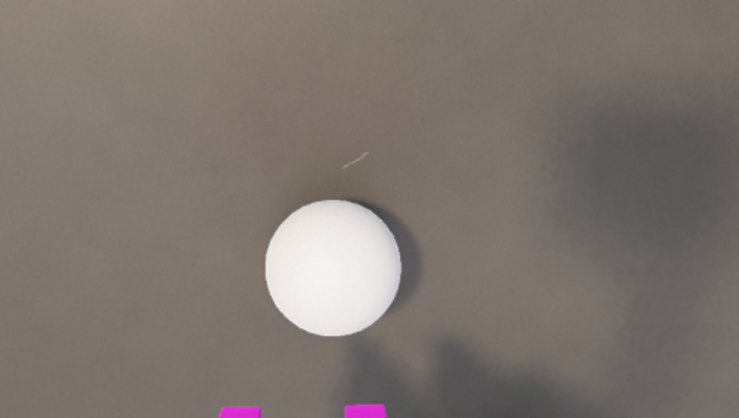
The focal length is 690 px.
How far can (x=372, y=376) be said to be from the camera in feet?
0.82

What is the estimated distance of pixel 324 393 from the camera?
0.822ft

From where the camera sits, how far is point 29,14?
0.18 m

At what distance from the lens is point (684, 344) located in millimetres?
252

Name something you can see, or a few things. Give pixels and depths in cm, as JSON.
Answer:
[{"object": "ball", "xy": [333, 267], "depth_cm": 18.4}]

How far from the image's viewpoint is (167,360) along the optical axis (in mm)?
239

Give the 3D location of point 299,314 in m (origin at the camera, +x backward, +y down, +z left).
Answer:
(-0.191, 0.029, 0.019)

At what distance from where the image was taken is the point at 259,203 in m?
0.21

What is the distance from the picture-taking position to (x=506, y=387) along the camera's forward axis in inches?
10.04

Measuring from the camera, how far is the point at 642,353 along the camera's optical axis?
0.828ft

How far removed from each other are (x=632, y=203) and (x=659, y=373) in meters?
0.07

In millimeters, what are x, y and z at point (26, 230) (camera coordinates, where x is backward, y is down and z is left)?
(-214, 7, 108)
